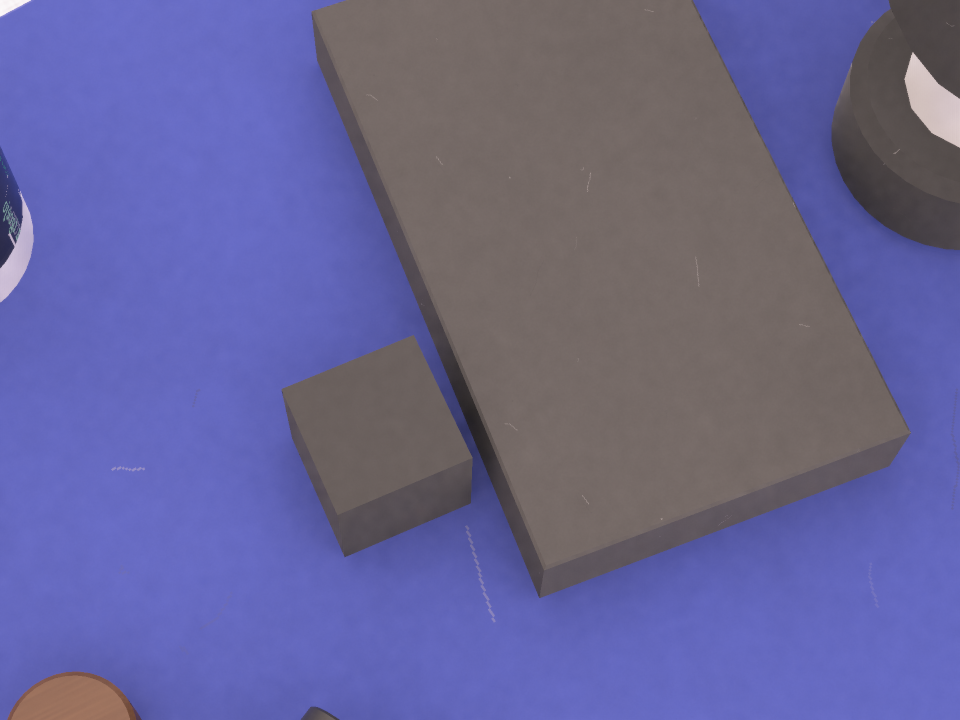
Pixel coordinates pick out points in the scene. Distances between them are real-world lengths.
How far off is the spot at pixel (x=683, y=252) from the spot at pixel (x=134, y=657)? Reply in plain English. 17.8 cm
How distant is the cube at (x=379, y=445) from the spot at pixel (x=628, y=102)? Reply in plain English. Close to 12.3 cm.
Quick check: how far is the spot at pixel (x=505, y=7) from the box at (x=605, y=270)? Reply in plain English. Roughly 8.5 cm in a straight line.
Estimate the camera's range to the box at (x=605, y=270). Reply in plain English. That's 50.5 cm.
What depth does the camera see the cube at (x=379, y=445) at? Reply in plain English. Looks like 47.6 cm.
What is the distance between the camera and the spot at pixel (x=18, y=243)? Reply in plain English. The depth is 52.1 cm.
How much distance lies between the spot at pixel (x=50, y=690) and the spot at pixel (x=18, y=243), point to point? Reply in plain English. ~12.7 cm
